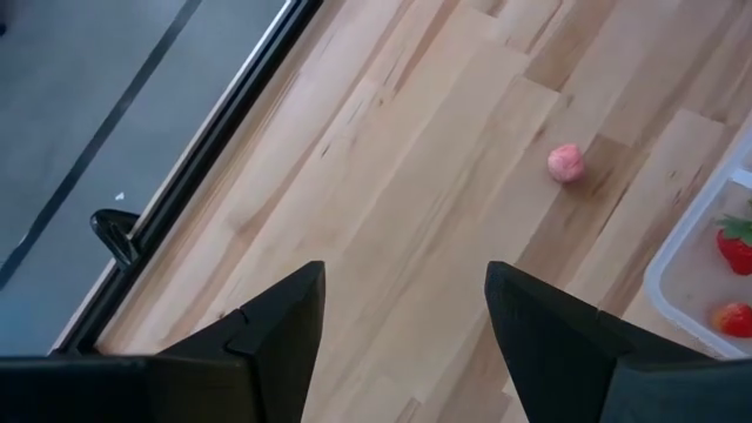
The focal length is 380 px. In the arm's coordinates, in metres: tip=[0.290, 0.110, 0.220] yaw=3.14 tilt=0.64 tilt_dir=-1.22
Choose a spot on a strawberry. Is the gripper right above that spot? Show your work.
Strawberry: at (732, 316)
Spot straight below the gripper: (460, 301)
Offset right in the picture ≈ 0.192 m
Offset up in the picture ≈ -0.014 m
Picture right, in the arm's axes = (cos(yaw), sin(yaw)) = (cos(3.14), sin(3.14)) = (-1.000, 0.002)
Picture up, in the arm's axes = (-sin(yaw), cos(yaw)) = (-0.002, -1.000)
Move = offset right × picture right + offset up × picture up = 0.192 × (-1.000, 0.002) + (-0.014) × (-0.002, -1.000) = (-0.192, 0.014) m
Target = tip + move = (0.290, 0.110) + (-0.192, 0.014) = (0.098, 0.124) m
Distance to move = √((-0.192)² + 0.014²) = 0.193 m
Lined up (within 0.02 m)? 0.193 ≥ 0.02, so no
